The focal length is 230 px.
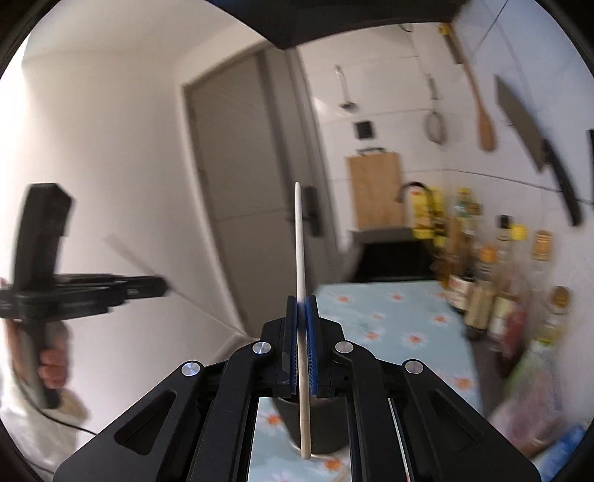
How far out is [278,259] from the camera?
144.6 cm

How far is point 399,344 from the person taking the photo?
0.416 meters

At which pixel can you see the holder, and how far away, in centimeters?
(327, 426), 18.9 centimeters

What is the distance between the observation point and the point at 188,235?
4.879 ft

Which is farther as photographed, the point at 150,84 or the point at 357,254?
the point at 150,84

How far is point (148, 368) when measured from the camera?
3.525 feet

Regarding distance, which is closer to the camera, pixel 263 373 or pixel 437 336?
pixel 263 373

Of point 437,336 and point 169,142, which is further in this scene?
point 169,142

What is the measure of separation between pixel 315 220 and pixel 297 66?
89.3 cm

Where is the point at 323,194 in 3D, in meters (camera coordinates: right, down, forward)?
(0.144, -0.273, 1.176)

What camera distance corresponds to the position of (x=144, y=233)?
1.170m

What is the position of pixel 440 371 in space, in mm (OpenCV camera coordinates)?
(263, 228, 311)

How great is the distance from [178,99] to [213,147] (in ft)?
1.875

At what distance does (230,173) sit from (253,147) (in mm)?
239

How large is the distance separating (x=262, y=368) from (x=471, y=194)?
796 millimetres

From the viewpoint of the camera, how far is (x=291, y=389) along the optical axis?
6.7cm

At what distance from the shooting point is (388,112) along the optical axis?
0.885m

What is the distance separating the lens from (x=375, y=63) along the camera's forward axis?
803mm
